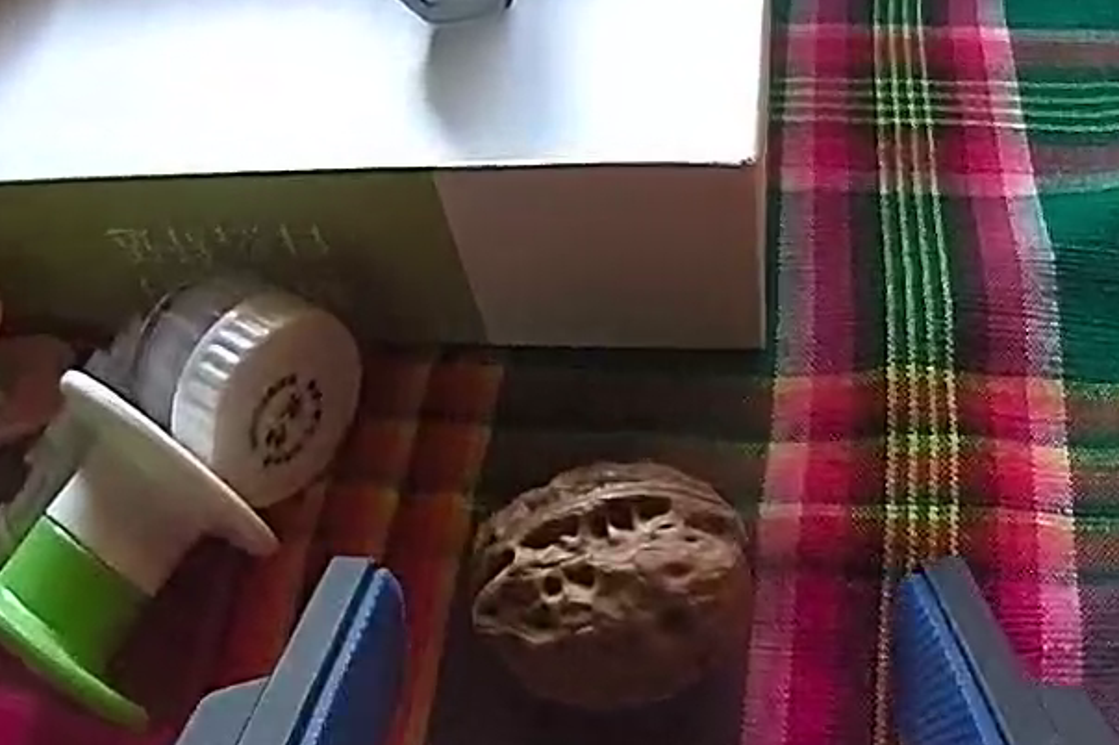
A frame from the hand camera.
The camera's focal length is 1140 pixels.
How far does the walnut at (608, 590) lie from the point of view of this shot? (Unit: cm)
around 11.1 cm
is the walnut at (608, 590) over 1.3 cm wide
yes
